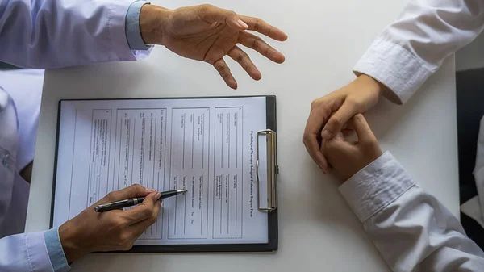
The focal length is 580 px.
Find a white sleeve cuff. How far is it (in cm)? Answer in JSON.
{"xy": [393, 69], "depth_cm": 83.6}
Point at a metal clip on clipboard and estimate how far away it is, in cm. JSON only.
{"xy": [269, 170], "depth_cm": 82.6}
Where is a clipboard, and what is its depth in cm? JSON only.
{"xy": [261, 203], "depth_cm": 81.9}
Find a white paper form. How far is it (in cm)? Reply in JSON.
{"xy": [168, 163], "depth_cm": 84.8}
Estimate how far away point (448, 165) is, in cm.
81.6
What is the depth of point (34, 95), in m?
1.063
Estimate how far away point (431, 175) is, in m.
0.817
